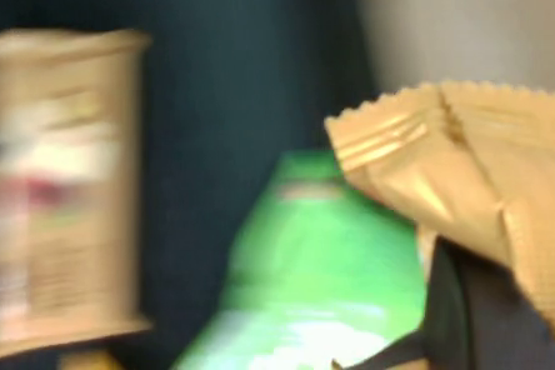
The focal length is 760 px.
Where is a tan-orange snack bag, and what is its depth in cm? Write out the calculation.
Pixel: (54, 91)
Opposite edges: (56, 31), (57, 344)
Size in the image = √((57 - 56)² + (344 - 31)²) = 313 px
Physical size ≈ 14.9 cm
Depth = focal length · physical size / size in the image = 760 · 14.9 / 313 = 36.2 cm
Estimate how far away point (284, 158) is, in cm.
39.1
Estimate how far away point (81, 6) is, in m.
0.38
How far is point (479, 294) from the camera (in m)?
0.10
